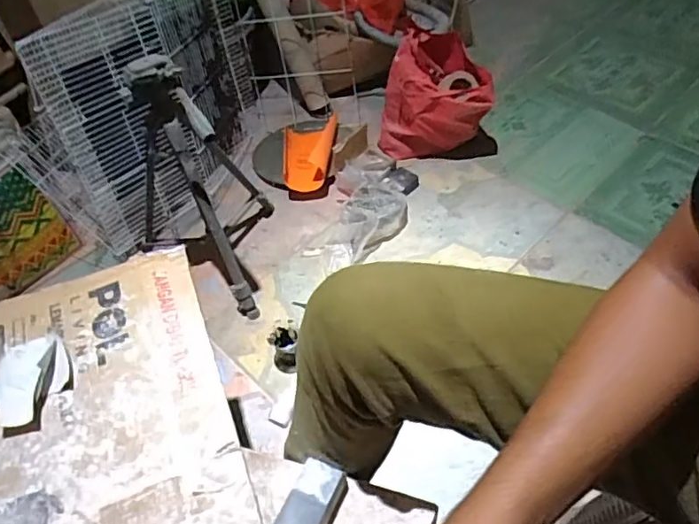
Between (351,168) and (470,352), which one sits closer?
(470,352)

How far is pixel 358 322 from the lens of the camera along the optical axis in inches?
17.92

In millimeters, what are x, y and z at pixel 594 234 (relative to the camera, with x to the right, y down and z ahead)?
(558, -64, 1281)

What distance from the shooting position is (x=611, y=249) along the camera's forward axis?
124.7cm

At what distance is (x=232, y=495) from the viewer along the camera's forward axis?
0.582 metres

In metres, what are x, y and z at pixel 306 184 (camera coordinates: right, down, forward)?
(-0.107, -0.194, 1.407)

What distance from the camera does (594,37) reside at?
1785mm

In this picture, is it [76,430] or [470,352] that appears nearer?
[470,352]

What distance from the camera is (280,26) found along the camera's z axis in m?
1.442

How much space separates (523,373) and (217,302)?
3.134 ft

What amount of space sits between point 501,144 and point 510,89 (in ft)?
0.924

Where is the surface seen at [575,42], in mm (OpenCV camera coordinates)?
(723, -701, 1779)

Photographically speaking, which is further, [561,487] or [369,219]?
[369,219]

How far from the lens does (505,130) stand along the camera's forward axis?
1.526m

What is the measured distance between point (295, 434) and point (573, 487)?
1.163 feet

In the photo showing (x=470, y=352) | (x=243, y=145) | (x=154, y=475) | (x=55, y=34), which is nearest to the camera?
(x=470, y=352)

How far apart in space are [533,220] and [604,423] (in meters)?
1.043

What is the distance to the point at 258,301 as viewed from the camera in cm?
126.9

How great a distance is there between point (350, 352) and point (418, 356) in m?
0.054

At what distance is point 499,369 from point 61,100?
0.965 meters

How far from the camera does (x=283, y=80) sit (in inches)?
60.91

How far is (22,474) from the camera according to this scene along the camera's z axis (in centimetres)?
61.0

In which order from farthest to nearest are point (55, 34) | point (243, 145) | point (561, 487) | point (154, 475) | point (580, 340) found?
point (243, 145)
point (55, 34)
point (154, 475)
point (580, 340)
point (561, 487)
